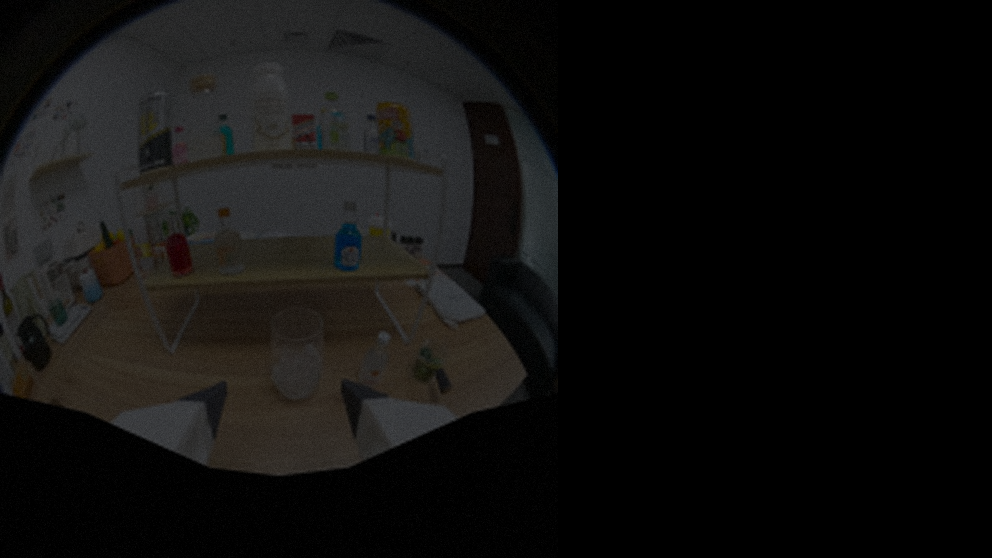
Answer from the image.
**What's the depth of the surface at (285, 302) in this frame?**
Seen from the camera, the surface at (285, 302) lies at a depth of 53.3 centimeters.

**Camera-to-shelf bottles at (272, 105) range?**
Looking through the camera, the shelf bottles at (272, 105) are about 20.2 centimeters away.

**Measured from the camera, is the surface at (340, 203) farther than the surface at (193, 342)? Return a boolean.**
True

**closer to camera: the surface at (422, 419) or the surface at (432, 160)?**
Of the surface at (422, 419) and the surface at (432, 160), the one in front from the camera's view is the surface at (422, 419).

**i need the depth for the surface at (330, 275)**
The surface at (330, 275) lies at roughly 30.2 centimeters from the camera.

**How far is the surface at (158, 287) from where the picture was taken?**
The surface at (158, 287) appears at a camera distance of 30.6 centimeters.

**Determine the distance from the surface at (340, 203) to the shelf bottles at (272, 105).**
Between the surface at (340, 203) and the shelf bottles at (272, 105), the distance is 196.3 centimeters.

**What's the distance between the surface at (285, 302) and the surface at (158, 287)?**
The vector from the surface at (285, 302) to the surface at (158, 287) has a length of 30.9 centimeters.

